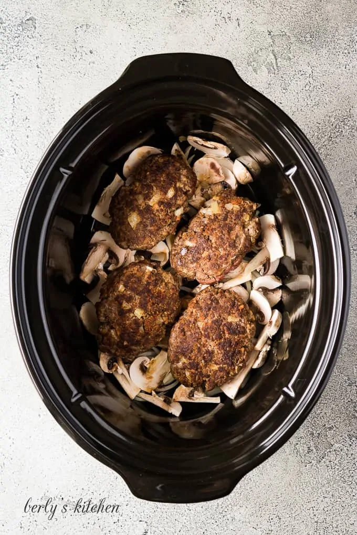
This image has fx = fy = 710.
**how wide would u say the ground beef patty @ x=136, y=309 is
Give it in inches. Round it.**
3 in

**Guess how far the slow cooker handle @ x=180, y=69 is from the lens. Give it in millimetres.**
559 mm

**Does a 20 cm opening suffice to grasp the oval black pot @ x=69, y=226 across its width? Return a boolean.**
False

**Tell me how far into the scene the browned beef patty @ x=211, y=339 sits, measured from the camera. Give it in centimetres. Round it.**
61 cm

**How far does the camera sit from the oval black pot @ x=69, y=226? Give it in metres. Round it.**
0.61 m

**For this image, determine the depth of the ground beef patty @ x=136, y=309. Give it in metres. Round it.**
0.61 m

